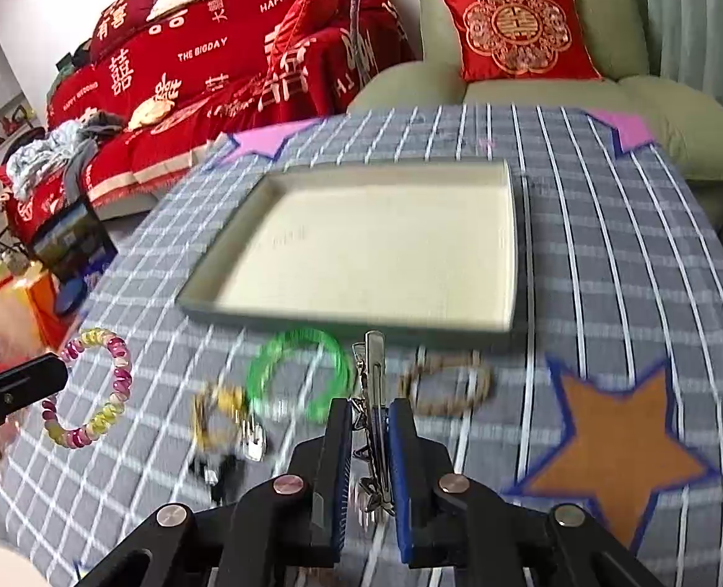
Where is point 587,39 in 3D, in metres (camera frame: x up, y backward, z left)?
(0.770, -0.799, -0.661)

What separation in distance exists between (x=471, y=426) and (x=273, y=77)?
1.05 metres

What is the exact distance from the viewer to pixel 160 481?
0.24m

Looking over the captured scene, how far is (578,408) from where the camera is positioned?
0.21m

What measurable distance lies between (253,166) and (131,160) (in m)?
1.17

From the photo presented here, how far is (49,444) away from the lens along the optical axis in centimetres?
29.1

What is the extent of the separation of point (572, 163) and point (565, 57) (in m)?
0.71

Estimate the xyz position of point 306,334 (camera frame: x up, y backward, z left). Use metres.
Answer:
(-0.032, -0.295, 0.043)

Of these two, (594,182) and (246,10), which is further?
(246,10)

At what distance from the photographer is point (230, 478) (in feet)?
0.78

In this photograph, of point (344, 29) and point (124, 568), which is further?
point (344, 29)

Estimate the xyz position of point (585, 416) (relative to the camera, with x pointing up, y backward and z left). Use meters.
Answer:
(-0.078, -0.208, -0.145)

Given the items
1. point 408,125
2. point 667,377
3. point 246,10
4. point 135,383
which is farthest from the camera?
point 246,10

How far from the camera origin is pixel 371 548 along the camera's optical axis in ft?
0.62

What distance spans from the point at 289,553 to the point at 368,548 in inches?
6.53

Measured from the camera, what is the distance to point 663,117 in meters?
0.58

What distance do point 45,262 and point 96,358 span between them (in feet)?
1.61

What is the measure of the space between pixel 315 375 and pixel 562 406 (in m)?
0.18

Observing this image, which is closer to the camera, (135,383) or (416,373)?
(416,373)

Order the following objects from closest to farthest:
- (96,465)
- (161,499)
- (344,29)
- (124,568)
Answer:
1. (124,568)
2. (161,499)
3. (96,465)
4. (344,29)

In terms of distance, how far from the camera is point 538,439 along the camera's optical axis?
208 millimetres

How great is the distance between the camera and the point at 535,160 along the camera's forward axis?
0.40 m

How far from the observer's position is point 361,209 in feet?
1.31
